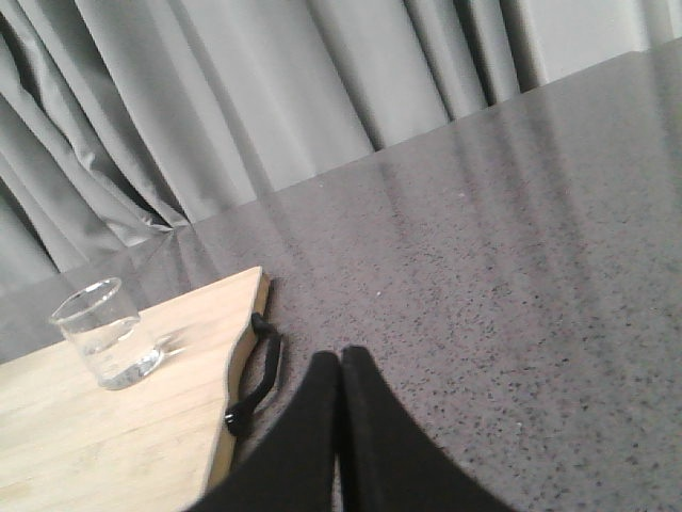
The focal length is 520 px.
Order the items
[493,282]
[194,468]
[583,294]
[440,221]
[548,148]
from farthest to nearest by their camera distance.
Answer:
[548,148]
[440,221]
[493,282]
[583,294]
[194,468]

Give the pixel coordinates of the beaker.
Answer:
[101, 334]

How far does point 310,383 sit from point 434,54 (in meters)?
0.660

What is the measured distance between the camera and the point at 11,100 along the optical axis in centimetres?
68.9

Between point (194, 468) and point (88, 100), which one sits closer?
point (194, 468)

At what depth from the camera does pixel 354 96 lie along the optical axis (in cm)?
72.4

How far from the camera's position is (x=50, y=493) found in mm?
270

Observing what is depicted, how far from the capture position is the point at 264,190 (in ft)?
2.578

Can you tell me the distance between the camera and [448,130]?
2.217ft

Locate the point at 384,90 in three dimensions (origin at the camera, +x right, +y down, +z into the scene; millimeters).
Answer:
(53, -209, 707)

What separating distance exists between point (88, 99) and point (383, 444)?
0.735m

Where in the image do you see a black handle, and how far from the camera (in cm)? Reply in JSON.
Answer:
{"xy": [274, 360], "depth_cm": 31.8}

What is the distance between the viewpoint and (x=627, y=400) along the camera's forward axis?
207mm

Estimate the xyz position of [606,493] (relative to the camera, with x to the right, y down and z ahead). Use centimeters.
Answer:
(8.8, 8.4, 17.8)

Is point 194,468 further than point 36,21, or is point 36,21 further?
point 36,21

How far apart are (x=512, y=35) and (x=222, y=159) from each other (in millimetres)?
429

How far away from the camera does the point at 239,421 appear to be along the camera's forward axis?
277 mm

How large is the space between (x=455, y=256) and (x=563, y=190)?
0.102 m

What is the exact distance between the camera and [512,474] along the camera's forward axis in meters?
0.198
